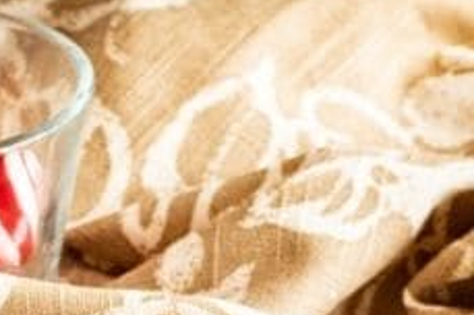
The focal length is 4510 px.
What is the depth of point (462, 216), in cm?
82.8
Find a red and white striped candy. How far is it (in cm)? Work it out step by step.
Pixel: (11, 208)
Opposite edges: (11, 270), (13, 150)
Size in pixels = √((13 − 11)² + (270 − 150)²) = 120 px
True size ≈ 2.1 cm
Distance = focal length × true size ÷ size in pixels = 4510 × 2.1 ÷ 120 = 78.9 cm
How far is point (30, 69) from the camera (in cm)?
83.3
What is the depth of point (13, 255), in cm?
80.4
